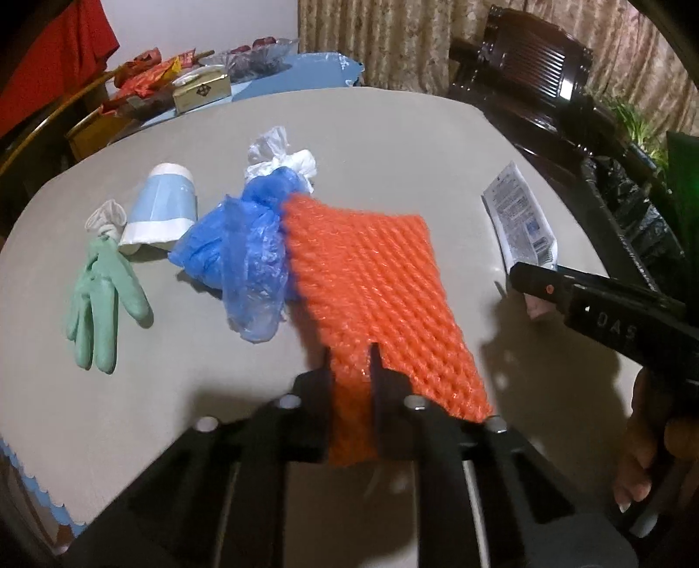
* **3D distance between the spot at (276, 302) and the spot at (202, 411):** 78 mm.
* **the spot at (276, 302) distance to camera:** 147 mm.
* **depth at the spot at (202, 411):** 123 mm.
* **the spot at (476, 409) camera range:** 105 mm.
* **distance from camera to the spot at (403, 82):** 1662 mm.
* **3D dist the spot at (489, 132) to the spot at (144, 225):** 447 mm.
* **the spot at (144, 225) distance from viewpoint:** 162 mm.
* **farther from lens, the spot at (349, 197) or the spot at (489, 132):** The spot at (489, 132).
